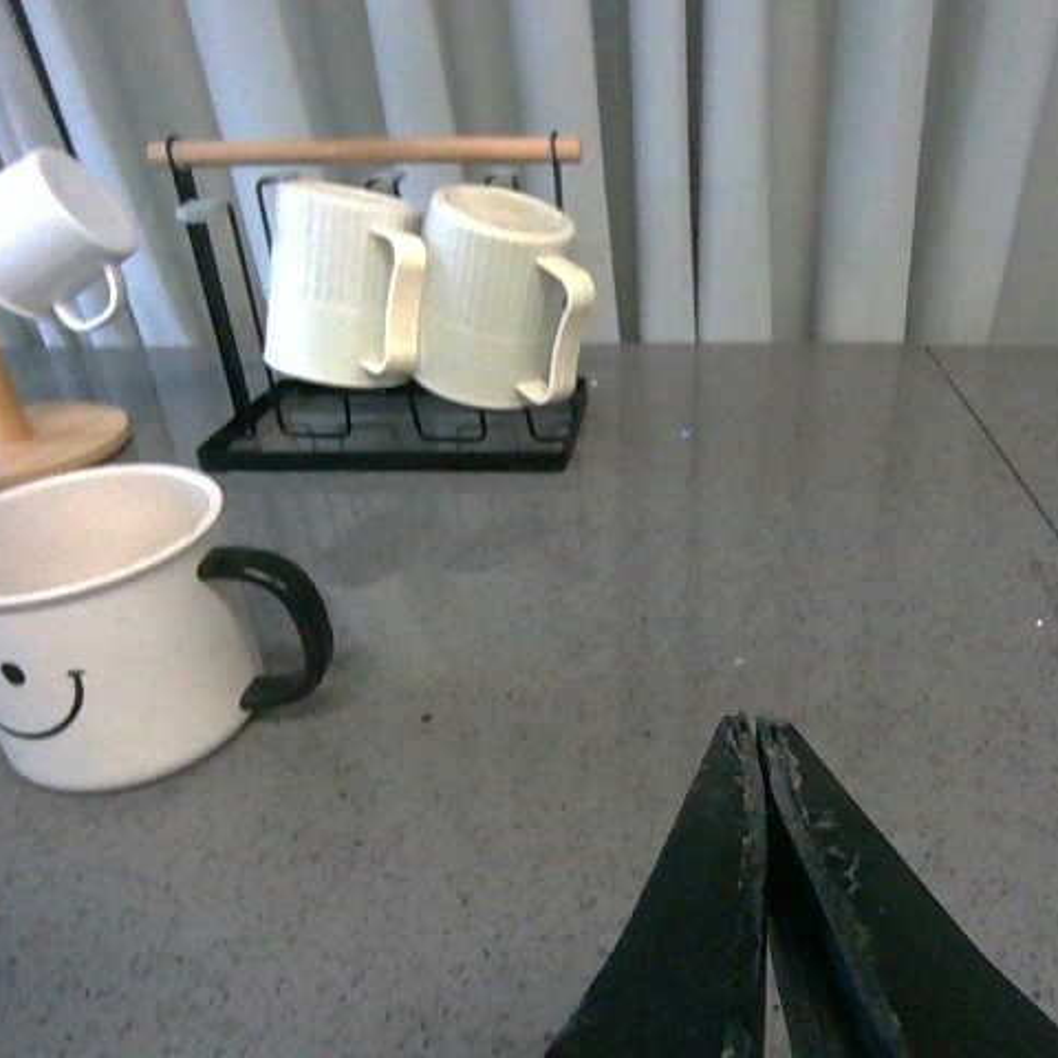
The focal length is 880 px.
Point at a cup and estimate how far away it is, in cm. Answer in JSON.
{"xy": [102, 622], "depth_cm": 27.1}
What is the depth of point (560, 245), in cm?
45.5
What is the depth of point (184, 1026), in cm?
23.5
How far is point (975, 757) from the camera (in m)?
0.32
